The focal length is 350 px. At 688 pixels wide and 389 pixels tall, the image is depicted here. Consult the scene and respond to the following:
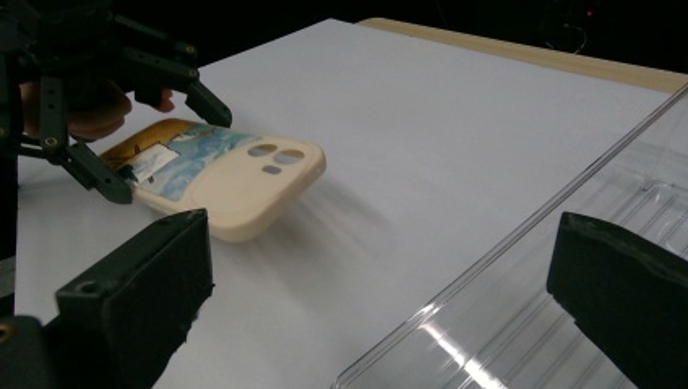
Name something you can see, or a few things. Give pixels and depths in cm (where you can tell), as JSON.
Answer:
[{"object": "case", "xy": [244, 174], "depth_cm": 19.9}, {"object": "long clear tray", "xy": [568, 201]}]

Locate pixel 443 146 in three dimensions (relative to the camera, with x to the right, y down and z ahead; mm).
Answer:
(81, -39, 287)

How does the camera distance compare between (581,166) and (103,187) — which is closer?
(103,187)

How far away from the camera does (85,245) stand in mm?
273

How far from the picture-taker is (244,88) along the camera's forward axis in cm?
44.8

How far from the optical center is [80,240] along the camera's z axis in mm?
278

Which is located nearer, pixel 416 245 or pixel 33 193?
pixel 416 245

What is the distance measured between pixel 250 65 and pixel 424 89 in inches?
10.60

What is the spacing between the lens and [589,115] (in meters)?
0.285

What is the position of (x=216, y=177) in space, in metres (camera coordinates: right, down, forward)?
(-0.072, -0.010, 0.201)

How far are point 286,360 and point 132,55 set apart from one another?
8.71 inches

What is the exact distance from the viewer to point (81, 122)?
256 millimetres

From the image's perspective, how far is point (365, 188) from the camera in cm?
26.5

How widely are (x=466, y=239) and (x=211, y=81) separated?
16.26 inches

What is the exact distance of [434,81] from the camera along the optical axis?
1.220 ft

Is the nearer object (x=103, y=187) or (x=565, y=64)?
(x=103, y=187)

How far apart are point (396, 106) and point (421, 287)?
20.5cm

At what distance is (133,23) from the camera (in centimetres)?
24.7
